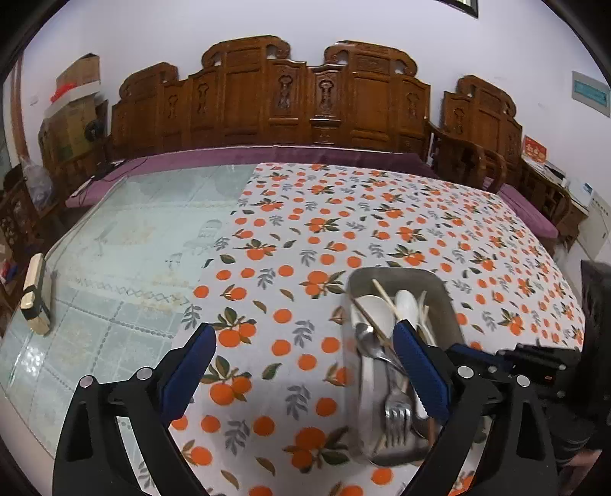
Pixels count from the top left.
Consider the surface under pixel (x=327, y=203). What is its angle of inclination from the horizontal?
About 1°.
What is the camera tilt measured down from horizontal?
About 41°.
